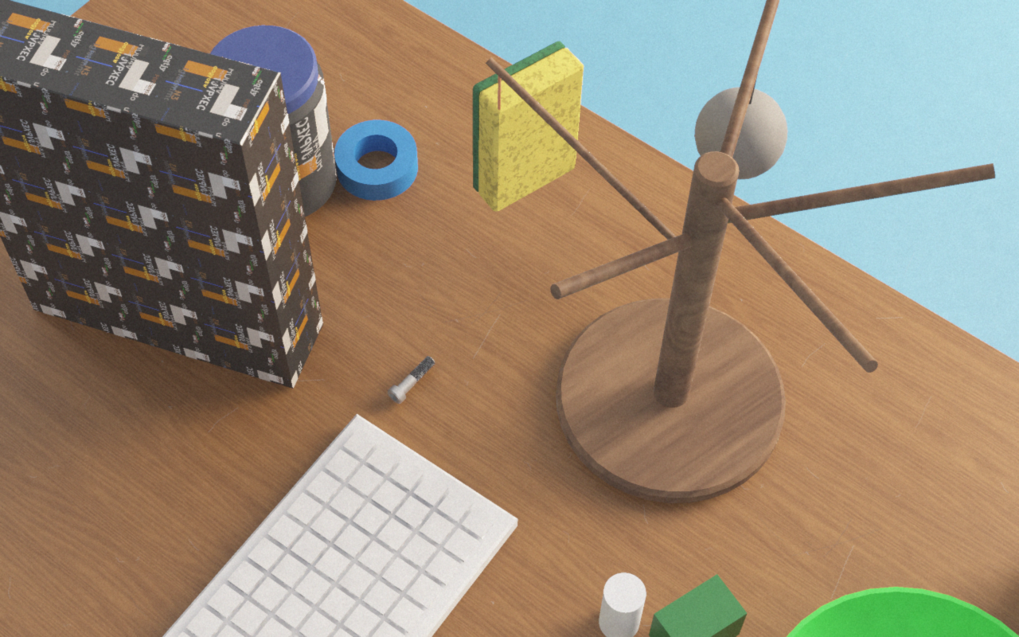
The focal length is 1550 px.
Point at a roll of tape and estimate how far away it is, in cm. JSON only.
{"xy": [376, 178], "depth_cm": 111.9}
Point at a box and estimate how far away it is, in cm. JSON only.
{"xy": [154, 193], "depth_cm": 89.6}
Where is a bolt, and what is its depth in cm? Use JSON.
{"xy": [410, 381], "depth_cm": 104.1}
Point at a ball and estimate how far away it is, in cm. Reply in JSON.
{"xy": [755, 134], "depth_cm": 99.5}
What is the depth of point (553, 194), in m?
1.14
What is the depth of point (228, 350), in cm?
103.2
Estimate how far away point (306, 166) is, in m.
1.07
